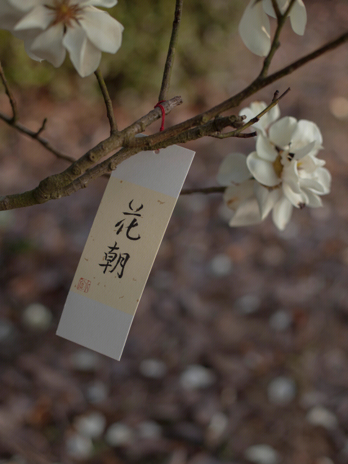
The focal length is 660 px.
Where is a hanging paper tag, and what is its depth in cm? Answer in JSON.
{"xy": [123, 249], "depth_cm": 44.7}
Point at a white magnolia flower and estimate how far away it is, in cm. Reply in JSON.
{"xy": [275, 170], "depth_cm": 48.2}
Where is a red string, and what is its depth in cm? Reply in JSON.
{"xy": [162, 113], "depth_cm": 42.3}
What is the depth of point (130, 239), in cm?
44.7
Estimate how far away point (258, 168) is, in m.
0.473
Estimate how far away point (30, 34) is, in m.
0.384
